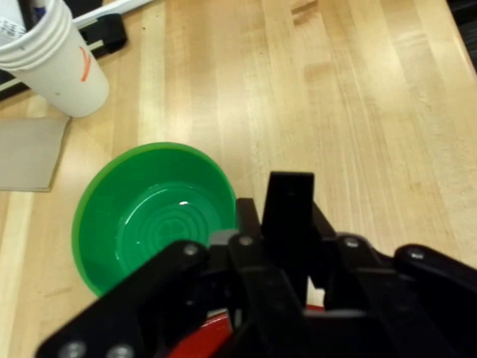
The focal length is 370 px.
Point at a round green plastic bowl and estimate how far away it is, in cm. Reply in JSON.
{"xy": [157, 200], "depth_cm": 31.1}
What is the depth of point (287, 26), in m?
0.370
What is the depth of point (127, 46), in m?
0.418
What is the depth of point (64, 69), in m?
0.324
